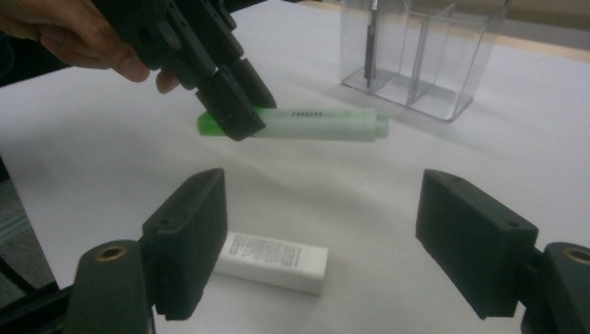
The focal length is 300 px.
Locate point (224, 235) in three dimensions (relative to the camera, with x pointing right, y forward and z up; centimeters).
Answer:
(-2.2, 9.4, -2.1)

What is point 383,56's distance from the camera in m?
0.28

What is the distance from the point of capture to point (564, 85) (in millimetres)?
307

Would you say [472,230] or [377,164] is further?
[377,164]

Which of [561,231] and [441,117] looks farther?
[441,117]

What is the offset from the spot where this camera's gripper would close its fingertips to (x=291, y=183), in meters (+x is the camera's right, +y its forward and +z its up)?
(-0.011, 0.117, -0.006)

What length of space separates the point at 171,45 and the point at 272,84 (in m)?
0.21

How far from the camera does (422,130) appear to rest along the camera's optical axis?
267 millimetres

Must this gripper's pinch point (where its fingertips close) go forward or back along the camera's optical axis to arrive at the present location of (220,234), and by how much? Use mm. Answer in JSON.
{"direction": "back", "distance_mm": 22}

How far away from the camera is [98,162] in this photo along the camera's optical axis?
263 mm

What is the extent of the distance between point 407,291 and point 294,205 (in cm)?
8.9

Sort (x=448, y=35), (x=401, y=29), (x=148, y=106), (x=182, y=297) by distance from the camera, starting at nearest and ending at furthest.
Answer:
(x=182, y=297) → (x=448, y=35) → (x=401, y=29) → (x=148, y=106)

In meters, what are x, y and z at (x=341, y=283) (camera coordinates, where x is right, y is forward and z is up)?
(0.026, 0.170, -0.065)

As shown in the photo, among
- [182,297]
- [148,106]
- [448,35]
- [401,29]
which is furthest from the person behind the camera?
[148,106]

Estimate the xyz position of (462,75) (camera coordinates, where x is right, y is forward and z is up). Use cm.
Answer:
(13.4, 24.0, 7.3)

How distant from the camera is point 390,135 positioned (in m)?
0.26

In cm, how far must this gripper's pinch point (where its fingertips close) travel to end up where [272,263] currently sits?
6.6

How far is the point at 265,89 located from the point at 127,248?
15.8cm

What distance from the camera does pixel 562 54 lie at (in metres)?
0.40

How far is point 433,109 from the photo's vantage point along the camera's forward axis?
10.79 inches

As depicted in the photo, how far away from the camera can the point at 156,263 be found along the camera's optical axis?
0.216ft

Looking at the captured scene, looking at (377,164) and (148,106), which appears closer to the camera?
(377,164)

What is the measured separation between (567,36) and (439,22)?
82.23 inches

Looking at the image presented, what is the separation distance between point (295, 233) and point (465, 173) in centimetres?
13.6

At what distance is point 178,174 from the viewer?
0.803ft

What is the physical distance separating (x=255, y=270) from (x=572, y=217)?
20.1 centimetres

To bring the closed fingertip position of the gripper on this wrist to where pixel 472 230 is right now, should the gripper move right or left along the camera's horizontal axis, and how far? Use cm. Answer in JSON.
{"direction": "right", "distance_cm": 3.5}
